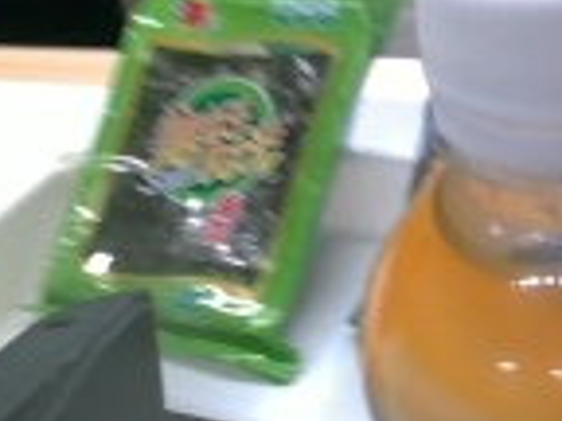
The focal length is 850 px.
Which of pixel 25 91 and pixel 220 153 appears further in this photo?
pixel 25 91

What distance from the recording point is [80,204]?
33.8 centimetres

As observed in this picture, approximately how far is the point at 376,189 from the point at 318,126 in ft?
0.112

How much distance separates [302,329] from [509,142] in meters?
0.226

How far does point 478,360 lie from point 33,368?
41mm

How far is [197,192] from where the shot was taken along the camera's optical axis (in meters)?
0.312

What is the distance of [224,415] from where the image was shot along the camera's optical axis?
269 millimetres

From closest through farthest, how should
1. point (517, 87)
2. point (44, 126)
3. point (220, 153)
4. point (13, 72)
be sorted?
point (517, 87) < point (220, 153) < point (44, 126) < point (13, 72)

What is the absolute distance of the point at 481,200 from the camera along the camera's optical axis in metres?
0.069

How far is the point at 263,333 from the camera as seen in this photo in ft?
0.889

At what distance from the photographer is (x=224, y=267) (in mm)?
290

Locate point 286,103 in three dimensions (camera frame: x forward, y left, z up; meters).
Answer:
(0.304, -0.003, 0.037)

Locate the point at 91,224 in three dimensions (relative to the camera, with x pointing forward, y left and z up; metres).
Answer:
(0.331, 0.067, -0.006)

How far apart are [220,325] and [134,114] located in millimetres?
99

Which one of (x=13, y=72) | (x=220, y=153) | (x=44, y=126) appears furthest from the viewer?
(x=13, y=72)

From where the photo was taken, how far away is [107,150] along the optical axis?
34.0 centimetres

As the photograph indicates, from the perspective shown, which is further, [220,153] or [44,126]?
[44,126]

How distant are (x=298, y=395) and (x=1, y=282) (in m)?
0.130

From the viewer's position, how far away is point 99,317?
9.1cm

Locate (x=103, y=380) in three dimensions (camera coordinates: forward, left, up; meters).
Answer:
(0.085, 0.016, -0.016)

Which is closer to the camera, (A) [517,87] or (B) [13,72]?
(A) [517,87]

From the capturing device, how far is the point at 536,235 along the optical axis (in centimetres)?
6.8
